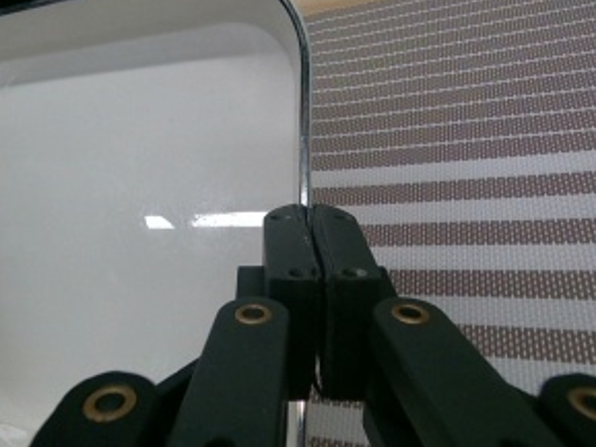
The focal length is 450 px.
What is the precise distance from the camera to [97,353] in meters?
0.15

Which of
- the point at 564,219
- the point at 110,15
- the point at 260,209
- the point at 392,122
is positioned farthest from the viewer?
the point at 392,122

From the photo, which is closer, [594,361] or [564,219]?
[594,361]

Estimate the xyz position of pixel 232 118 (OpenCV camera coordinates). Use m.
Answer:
(-0.022, -0.035, 0.147)

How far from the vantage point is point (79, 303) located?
0.15 metres

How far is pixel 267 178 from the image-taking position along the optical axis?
0.14m

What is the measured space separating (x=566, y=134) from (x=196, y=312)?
0.17m

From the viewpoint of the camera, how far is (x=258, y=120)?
0.14 meters

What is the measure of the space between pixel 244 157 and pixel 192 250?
0.03 m

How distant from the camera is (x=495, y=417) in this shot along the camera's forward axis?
52mm

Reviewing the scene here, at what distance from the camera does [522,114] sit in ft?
0.70

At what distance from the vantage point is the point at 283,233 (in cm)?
9.3

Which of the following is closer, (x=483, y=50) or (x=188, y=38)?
(x=188, y=38)

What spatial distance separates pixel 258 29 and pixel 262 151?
4.2cm

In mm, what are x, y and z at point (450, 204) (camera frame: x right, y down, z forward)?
(66, -8, 198)

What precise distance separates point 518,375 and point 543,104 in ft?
0.42

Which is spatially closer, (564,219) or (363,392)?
(363,392)

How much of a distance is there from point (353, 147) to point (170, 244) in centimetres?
12.3

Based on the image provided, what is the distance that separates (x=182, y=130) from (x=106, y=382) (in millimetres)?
112

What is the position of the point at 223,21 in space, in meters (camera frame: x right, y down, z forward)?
(-0.025, -0.069, 0.150)

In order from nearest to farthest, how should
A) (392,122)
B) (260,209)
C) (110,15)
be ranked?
(260,209) < (110,15) < (392,122)

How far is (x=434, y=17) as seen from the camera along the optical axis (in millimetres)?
276

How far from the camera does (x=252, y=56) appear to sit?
0.481 ft
